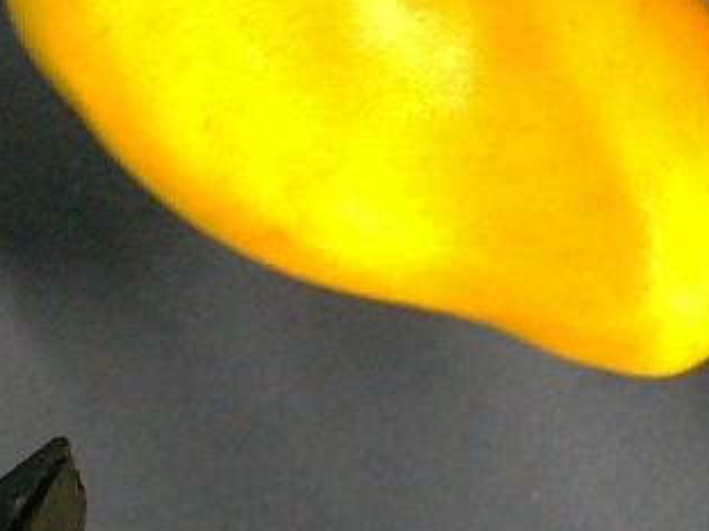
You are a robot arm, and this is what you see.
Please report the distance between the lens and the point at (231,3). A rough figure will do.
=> Approximately 3 in
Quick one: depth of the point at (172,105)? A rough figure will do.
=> Approximately 4 in
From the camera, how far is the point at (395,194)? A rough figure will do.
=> Approximately 4 in
